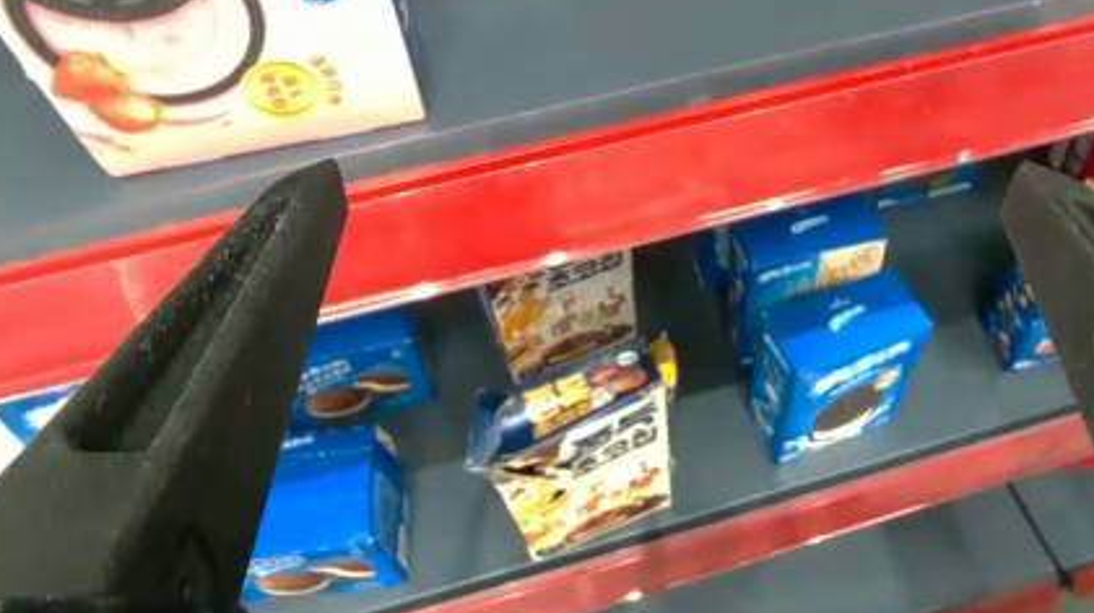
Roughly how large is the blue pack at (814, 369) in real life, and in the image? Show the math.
Actual size ≈ 12.3 cm
Endpoints: (752, 393), (930, 327)
Apparent size = sqrt((930 - 752)^2 + (393 - 327)^2) = 190 px
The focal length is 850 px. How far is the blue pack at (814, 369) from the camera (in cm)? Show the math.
Depth = focal length * actual size / apparent size = 850 * 12.3 / 190 = 55.0 cm
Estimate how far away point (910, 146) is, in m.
0.28
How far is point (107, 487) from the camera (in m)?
0.07
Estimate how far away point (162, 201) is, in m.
0.23
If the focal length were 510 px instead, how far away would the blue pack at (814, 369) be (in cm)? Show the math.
Depth = focal length * actual size / apparent size = 510 * 12.3 / 190 = 33.0 cm
